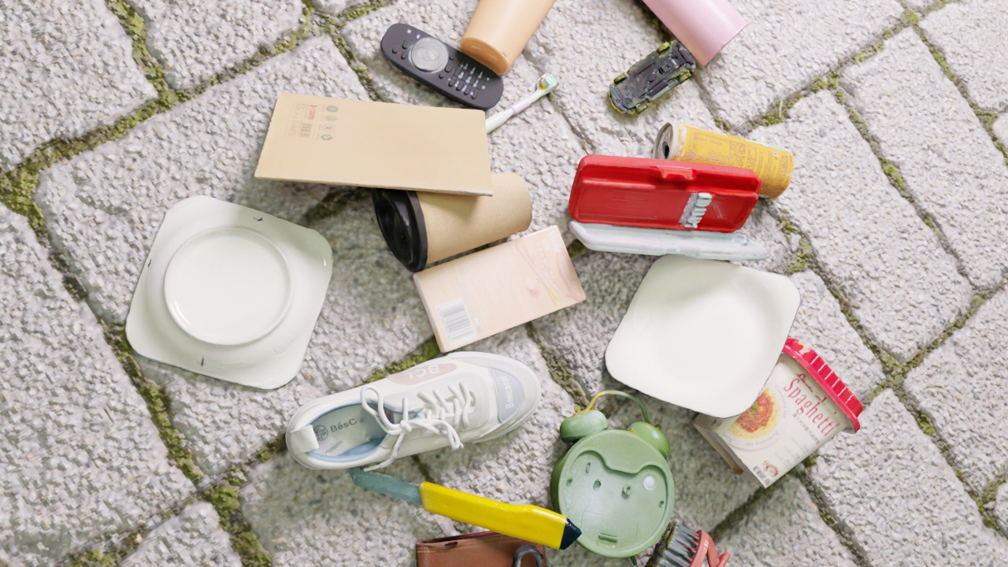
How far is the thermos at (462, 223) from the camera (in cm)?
70.3
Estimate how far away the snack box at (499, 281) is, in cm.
72.7
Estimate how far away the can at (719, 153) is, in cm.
79.6
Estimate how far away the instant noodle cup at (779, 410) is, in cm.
72.9
